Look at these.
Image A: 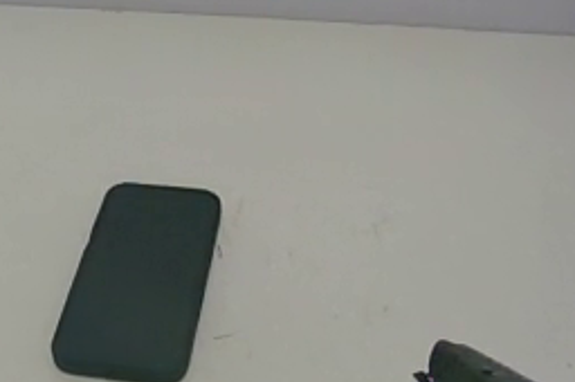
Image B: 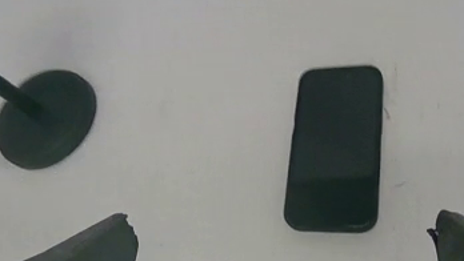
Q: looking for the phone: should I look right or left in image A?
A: left
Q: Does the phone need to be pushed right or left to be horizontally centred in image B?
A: left
